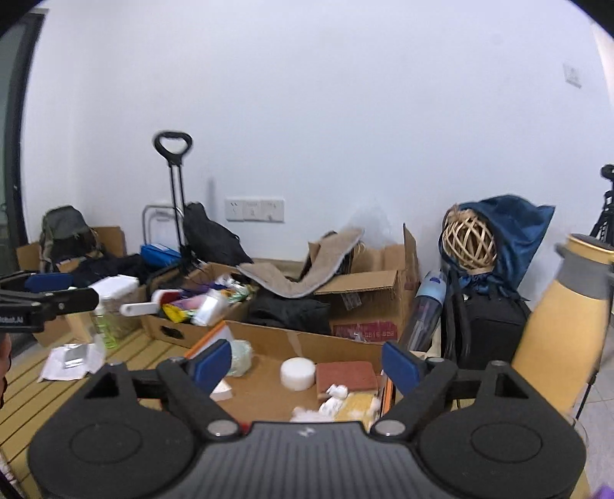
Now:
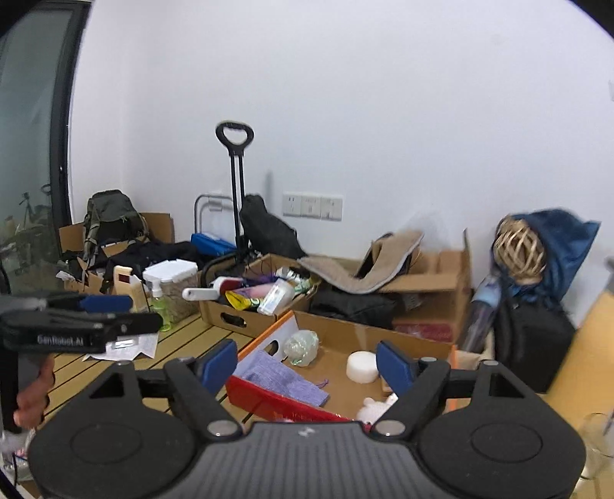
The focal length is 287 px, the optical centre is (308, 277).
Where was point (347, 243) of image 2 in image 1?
[290, 244]
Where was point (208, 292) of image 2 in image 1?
[147, 306]
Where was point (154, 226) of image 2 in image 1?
[106, 240]
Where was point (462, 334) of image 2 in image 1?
[407, 332]
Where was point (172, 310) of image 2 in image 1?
[116, 326]
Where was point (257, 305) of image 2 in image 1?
[192, 317]
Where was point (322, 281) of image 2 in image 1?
[260, 287]
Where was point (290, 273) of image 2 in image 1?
[230, 280]
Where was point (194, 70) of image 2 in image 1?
[138, 79]
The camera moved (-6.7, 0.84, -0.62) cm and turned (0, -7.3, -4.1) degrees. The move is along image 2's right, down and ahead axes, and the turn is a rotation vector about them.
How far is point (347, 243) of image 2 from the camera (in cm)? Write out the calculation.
In image 1: (290, 244)
Lens distortion: small
With the camera's turn undone = (290, 244) rotated by (0, 7.3, 4.1) degrees = (329, 244)
Parallax in x = 329 - 347 = -18 px
Pixels from centre = 329 - 308 = 21 px
Depth = (focal length × move right - pixels from centre × move ahead) / parallax = (287 × (-6.7) - 21 × (-0.62)) / (-18) = (-1922.9 - (-13.02)) / (-18) = -1909.88 / (-18) = 106.1 cm
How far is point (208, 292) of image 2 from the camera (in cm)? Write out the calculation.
In image 1: (147, 306)
Lens distortion: too large to triangulate
Depth ≈ 61.6 cm
